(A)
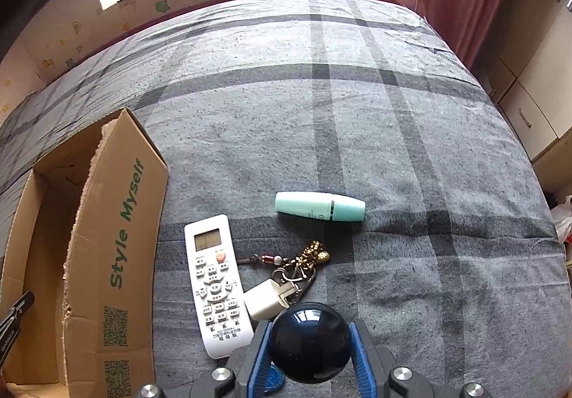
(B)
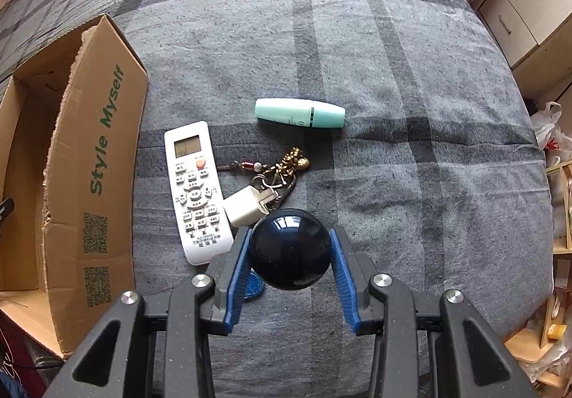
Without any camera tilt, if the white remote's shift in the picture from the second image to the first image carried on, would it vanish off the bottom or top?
bottom
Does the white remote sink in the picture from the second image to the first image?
yes
